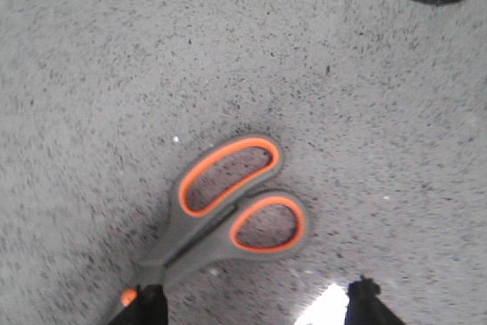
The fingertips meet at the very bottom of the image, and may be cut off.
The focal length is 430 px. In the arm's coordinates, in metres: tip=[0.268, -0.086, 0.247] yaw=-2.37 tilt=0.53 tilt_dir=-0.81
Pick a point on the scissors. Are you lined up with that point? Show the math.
Scissors: at (200, 238)
Going straight down, the gripper lands at: (246, 291)
Offset right in the picture ≈ -0.028 m
Offset up in the picture ≈ 0.030 m
Picture right, in the arm's axes = (cos(yaw), sin(yaw)) = (cos(-2.37), sin(-2.37)) = (-0.717, -0.697)
Picture up, in the arm's axes = (-sin(yaw), cos(yaw)) = (0.697, -0.717)
Move = offset right × picture right + offset up × picture up = -0.028 × (-0.717, -0.697) + 0.030 × (0.697, -0.717) = (0.041, -0.002) m
New position = tip + move = (0.268, -0.086) + (0.041, -0.002) = (0.309, -0.088) m
Distance to move = √(0.041² + (-0.002)²) = 0.041 m
Lined up (within 0.02 m)? 0.041 ≥ 0.02, so no
